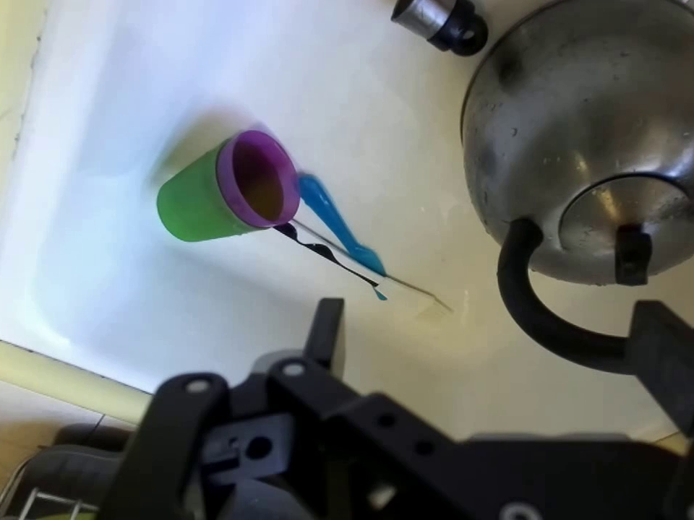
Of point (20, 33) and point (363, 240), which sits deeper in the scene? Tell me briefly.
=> Point (363, 240), I'd say.
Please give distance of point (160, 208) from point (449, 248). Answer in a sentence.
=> That's roughly 10.3 inches.
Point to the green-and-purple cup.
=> (195, 195)
